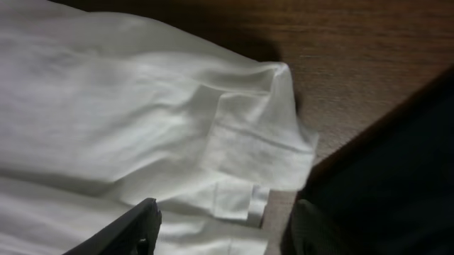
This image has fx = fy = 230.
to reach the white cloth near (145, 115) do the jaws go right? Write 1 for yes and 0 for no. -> 0
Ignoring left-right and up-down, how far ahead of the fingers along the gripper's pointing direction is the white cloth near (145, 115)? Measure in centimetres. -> 6.2 centimetres
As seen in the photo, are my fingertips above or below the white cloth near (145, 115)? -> below
